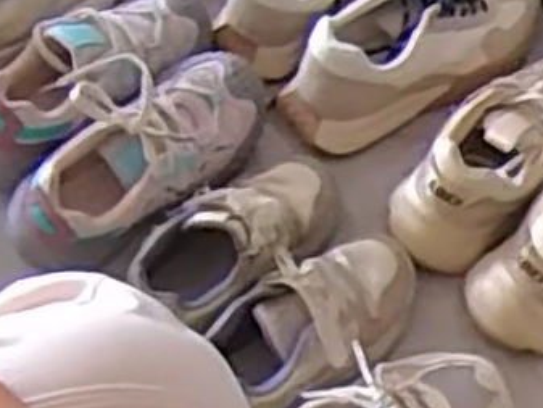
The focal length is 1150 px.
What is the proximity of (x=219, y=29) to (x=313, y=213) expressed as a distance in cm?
20.4

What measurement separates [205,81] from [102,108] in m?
0.10

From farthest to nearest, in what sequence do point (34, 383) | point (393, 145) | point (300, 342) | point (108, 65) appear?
point (393, 145) > point (108, 65) > point (300, 342) > point (34, 383)

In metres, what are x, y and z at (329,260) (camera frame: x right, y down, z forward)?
(0.043, 0.042, 0.867)

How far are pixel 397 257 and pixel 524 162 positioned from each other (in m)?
0.12

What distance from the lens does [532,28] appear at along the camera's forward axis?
1.01 meters

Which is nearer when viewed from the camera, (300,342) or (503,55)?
(300,342)

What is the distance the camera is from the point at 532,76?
928 mm

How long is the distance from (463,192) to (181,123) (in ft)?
0.73

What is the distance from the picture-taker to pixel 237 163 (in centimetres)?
92.9

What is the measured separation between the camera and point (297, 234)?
88.5 centimetres

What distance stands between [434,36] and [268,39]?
143mm

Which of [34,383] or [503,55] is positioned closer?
[34,383]

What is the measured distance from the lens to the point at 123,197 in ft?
2.86

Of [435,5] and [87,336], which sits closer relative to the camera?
[87,336]

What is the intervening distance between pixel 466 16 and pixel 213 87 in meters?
0.22

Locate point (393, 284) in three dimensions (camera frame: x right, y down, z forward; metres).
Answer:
(0.093, 0.061, 0.883)

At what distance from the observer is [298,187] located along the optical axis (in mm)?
904

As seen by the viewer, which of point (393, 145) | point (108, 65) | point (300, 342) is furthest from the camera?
point (393, 145)

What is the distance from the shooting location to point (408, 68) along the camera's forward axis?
3.089 ft

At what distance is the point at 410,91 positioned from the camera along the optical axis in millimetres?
964

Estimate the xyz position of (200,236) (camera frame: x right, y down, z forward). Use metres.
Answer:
(-0.052, 0.024, 0.849)

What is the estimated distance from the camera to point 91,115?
86.5 centimetres
